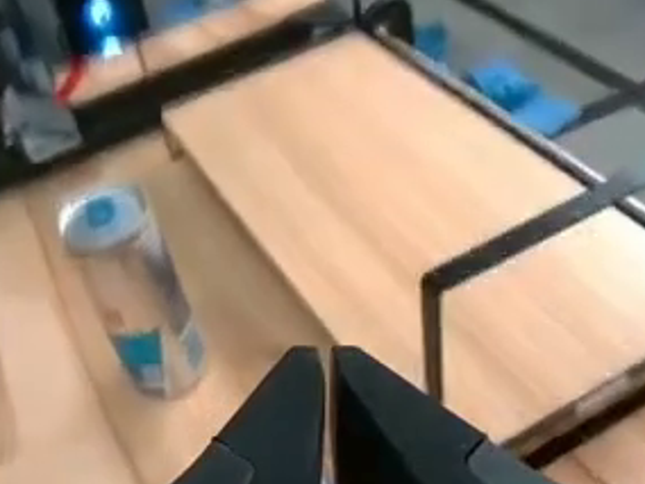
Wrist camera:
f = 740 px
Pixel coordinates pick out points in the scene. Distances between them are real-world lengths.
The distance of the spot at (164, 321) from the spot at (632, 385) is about 10.4 inches.
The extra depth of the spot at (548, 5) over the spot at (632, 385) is 79.9 inches.
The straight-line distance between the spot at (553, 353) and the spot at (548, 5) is 90.2 inches.
